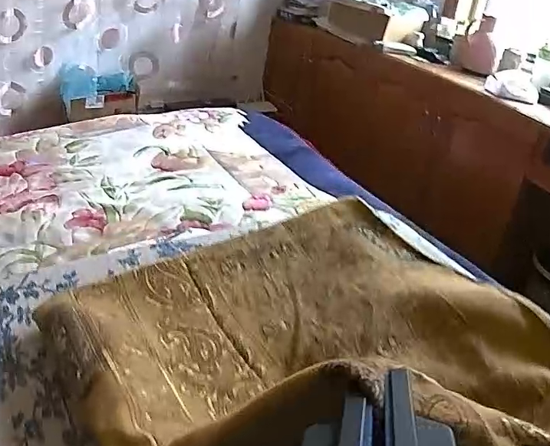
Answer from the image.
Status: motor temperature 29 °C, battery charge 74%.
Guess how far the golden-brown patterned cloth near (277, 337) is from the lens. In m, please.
It's roughly 0.294 meters from the lens.
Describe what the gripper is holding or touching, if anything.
The gripper is at the edge of a golden-brown patterned cloth and appears to be touching it.
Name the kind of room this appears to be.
A bedroom.
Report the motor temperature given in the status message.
29 °C
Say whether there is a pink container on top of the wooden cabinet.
Yes, there is.
